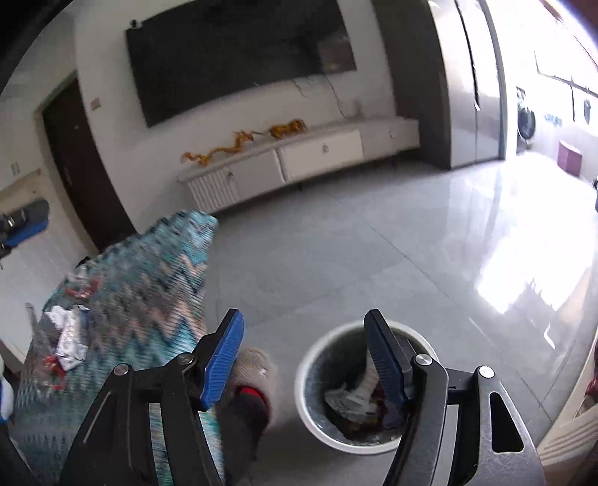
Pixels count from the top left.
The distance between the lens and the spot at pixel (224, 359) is 89 millimeters.
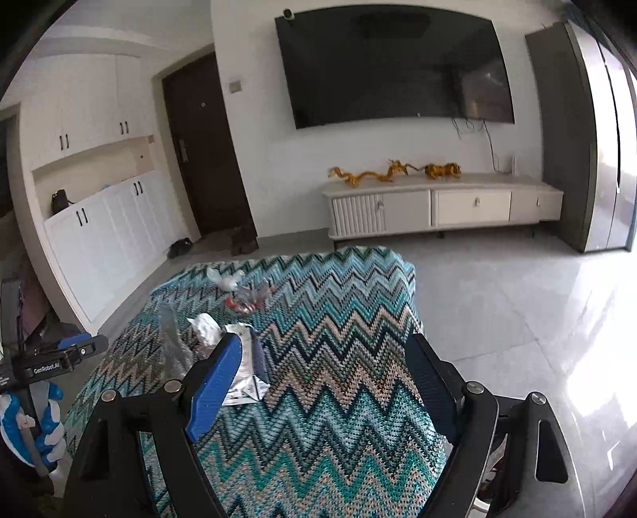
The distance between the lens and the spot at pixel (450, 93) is 1146 millimeters.
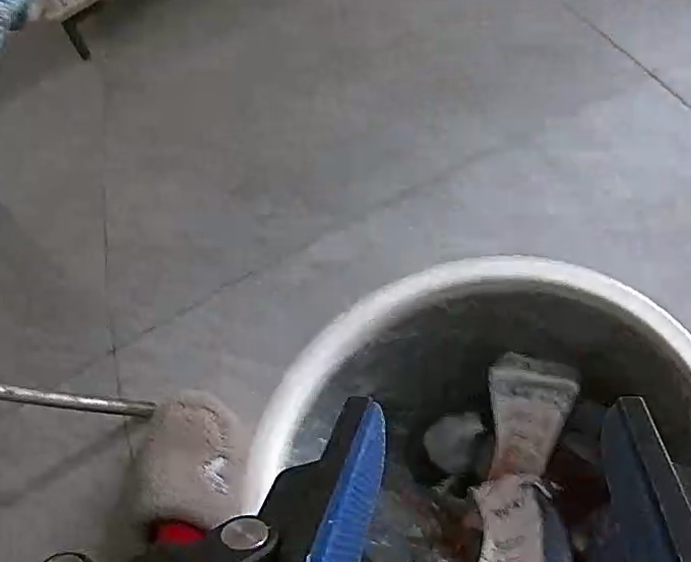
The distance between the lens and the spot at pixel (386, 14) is 1011 millimeters.
